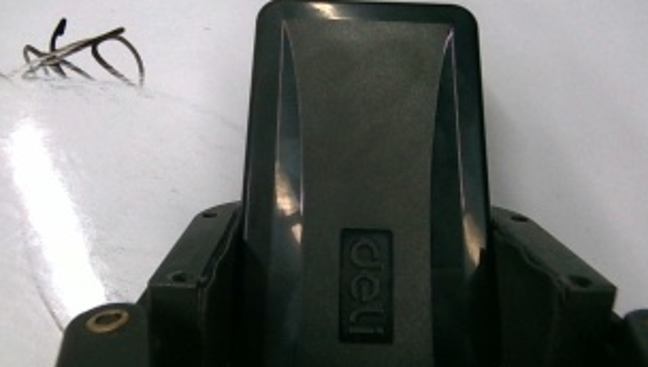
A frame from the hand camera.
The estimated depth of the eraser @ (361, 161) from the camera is 0.08 metres.
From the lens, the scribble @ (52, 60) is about 0.13 metres away.
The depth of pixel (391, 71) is 0.09 metres.
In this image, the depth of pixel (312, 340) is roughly 0.07 metres.
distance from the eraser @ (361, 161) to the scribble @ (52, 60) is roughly 0.10 metres
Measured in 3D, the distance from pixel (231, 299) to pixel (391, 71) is 0.05 metres.
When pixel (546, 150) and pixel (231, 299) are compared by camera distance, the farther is pixel (546, 150).
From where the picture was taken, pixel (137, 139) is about 0.13 metres away.
